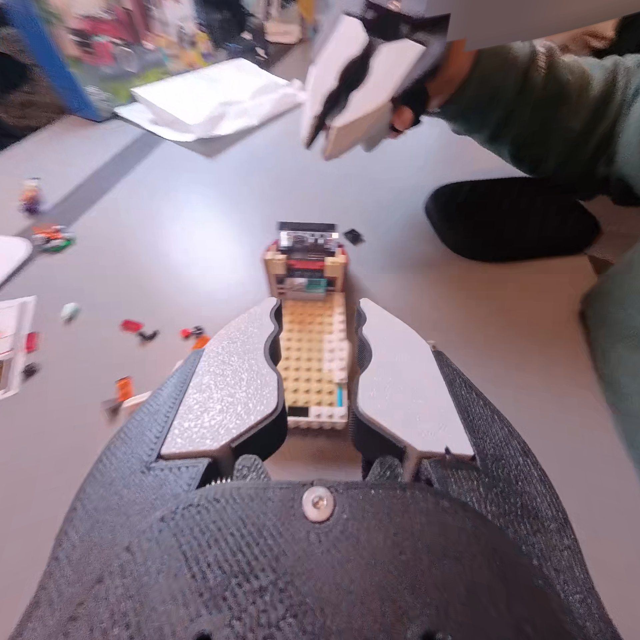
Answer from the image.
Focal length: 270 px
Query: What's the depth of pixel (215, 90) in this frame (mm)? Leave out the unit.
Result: 437
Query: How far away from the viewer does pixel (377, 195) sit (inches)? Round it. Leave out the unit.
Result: 14
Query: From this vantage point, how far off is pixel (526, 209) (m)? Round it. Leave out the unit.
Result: 0.30
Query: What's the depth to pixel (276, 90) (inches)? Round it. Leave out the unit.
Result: 19
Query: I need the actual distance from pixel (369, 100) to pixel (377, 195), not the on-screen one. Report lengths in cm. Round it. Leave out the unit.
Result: 17
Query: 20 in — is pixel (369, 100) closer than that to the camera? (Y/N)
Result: Y.
